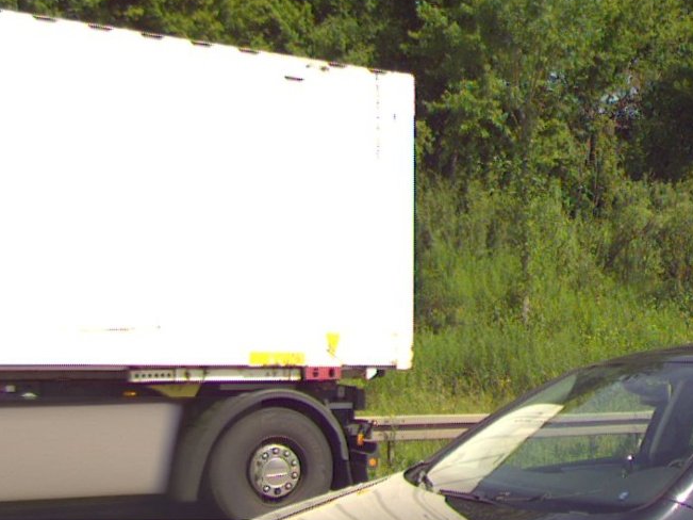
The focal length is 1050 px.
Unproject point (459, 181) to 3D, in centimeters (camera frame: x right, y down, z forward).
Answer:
(110, -71, 999)

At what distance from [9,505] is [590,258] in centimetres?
2129

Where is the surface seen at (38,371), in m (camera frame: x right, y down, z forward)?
(-2.54, 0.92, 9.38)

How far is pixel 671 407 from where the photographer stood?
4286 mm

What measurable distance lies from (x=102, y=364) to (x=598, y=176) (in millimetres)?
20133

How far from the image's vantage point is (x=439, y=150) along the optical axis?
996 cm

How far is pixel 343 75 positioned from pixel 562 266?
19360 millimetres

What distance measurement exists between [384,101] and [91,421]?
3.69 meters

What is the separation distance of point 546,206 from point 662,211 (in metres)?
5.13

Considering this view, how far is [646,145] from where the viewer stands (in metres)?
33.4

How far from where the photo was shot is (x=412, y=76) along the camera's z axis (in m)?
9.92

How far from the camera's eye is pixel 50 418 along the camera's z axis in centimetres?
890

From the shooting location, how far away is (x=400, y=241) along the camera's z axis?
975 centimetres

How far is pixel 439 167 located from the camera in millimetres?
9947

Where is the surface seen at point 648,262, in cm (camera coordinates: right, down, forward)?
(810, 3, 2711)

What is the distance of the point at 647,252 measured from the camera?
27.2m

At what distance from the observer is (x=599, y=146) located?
102 feet
